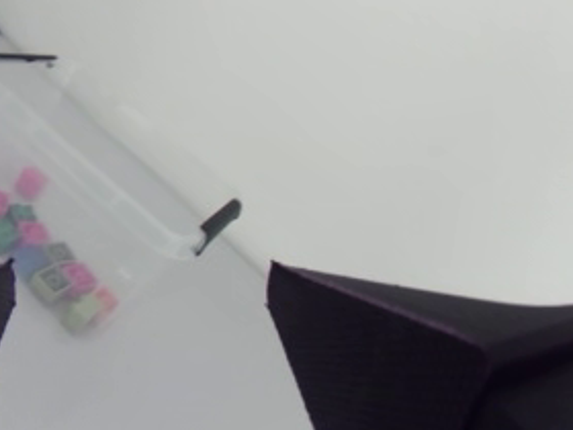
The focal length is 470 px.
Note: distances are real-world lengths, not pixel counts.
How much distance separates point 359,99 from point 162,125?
35.5cm

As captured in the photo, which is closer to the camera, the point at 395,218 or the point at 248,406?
the point at 248,406

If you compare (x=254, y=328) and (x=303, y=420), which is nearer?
(x=303, y=420)

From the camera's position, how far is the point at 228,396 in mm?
515

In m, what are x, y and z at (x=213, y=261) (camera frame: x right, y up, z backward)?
(-0.113, -0.074, -0.734)

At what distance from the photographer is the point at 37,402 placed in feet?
1.116

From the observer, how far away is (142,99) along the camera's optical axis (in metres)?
0.810

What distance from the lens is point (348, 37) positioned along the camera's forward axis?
699 mm

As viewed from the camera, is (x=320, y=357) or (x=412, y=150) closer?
(x=320, y=357)

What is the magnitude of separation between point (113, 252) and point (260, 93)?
0.459m

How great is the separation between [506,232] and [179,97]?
0.607 meters

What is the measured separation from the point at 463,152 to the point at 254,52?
37.8 cm

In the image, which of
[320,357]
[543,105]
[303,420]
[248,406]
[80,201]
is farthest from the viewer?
[543,105]

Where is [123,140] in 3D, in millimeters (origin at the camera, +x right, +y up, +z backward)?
(-172, 79, -470)

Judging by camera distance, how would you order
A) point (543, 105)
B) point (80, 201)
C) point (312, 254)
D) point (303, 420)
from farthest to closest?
point (312, 254) → point (543, 105) → point (303, 420) → point (80, 201)

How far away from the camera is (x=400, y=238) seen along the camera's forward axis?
2.438ft

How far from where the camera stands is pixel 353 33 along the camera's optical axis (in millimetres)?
695

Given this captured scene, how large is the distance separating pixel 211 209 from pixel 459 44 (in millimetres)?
478

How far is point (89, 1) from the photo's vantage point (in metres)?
0.796

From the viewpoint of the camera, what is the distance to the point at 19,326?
384 millimetres

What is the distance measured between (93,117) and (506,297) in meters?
0.682

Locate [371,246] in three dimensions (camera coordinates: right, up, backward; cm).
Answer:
(14.1, -5.3, -75.8)

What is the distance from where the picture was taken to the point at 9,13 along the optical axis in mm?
852
